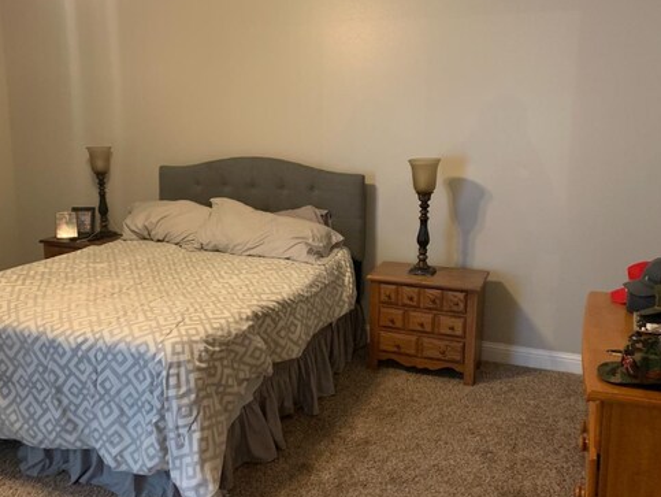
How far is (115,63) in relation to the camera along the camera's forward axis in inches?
173

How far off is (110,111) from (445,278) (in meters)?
2.57

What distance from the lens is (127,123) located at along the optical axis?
4.45 metres

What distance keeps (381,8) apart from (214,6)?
3.57ft

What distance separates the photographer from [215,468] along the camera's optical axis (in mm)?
2291

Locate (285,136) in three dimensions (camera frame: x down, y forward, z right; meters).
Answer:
(-0.69, 4.07, -0.28)

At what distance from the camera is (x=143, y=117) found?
14.4 feet

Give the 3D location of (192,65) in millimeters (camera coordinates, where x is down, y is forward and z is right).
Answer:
(-1183, 4202, -891)

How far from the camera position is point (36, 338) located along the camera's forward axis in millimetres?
2466

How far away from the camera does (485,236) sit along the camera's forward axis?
3736mm

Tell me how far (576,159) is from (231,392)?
2.16 m

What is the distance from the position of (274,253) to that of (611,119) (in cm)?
184

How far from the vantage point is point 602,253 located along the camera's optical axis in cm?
353

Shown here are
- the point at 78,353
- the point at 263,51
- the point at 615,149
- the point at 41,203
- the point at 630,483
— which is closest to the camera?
the point at 630,483

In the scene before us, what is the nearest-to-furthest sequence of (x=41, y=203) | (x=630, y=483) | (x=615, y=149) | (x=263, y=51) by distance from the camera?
(x=630, y=483) → (x=615, y=149) → (x=263, y=51) → (x=41, y=203)

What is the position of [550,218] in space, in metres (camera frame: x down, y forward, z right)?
(-0.16, 3.59, 1.17)

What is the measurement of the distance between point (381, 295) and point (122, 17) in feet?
8.32

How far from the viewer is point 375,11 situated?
3.71 m

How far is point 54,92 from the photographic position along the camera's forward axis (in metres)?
4.57

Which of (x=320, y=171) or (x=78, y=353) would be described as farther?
(x=320, y=171)

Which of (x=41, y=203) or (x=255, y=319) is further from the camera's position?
(x=41, y=203)

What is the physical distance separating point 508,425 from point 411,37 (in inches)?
82.1

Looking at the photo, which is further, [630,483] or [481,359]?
[481,359]
